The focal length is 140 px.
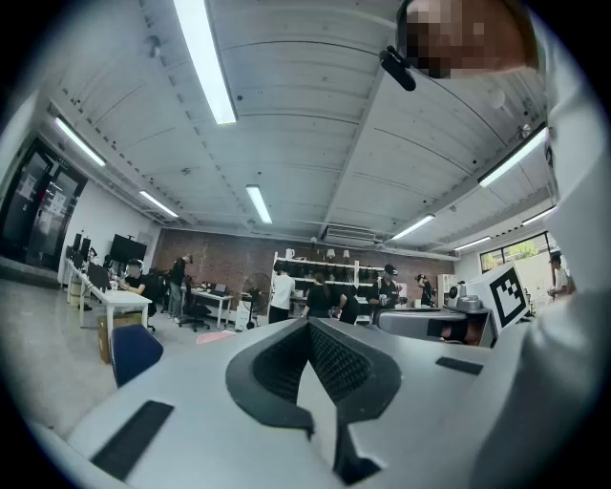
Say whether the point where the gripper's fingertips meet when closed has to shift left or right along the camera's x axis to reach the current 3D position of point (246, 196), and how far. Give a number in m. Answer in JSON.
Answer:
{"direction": "left", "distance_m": 1.242}

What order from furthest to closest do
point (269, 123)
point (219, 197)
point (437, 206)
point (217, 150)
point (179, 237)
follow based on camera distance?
1. point (179, 237)
2. point (219, 197)
3. point (437, 206)
4. point (217, 150)
5. point (269, 123)

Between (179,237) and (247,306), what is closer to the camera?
(247,306)

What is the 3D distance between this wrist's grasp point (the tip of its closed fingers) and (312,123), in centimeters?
183.1

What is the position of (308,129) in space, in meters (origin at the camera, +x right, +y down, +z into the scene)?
(0.027, -1.330, 1.361)

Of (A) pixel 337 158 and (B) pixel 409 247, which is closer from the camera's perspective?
(A) pixel 337 158

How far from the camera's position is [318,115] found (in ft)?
3.877

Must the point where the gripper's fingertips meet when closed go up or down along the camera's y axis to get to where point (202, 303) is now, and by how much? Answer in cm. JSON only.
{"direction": "down", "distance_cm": 151.6}

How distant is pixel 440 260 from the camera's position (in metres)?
4.326

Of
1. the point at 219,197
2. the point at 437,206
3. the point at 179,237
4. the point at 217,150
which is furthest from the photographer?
the point at 179,237

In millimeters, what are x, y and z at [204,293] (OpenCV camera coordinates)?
(-2538, 1160, 3085)

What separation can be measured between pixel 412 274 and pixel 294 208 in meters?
4.260

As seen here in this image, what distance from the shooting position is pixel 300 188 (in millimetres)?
2442

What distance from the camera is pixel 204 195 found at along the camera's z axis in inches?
106.58

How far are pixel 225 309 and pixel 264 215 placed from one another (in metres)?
2.790

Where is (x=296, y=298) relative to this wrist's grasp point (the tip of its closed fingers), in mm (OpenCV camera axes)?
(-229, 1077, 2968)

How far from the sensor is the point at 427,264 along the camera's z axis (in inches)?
166.66

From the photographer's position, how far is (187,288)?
2.506 metres

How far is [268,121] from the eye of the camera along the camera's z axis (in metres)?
1.274

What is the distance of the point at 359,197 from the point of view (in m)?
2.470

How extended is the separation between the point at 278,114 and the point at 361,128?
87.4 cm

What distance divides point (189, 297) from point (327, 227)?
3579 millimetres

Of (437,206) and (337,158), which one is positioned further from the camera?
(437,206)

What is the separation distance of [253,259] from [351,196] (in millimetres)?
3018

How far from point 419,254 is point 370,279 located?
2281mm

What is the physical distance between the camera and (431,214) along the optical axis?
2051 millimetres

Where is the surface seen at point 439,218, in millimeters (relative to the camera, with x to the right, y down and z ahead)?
(3007, -659, 2549)
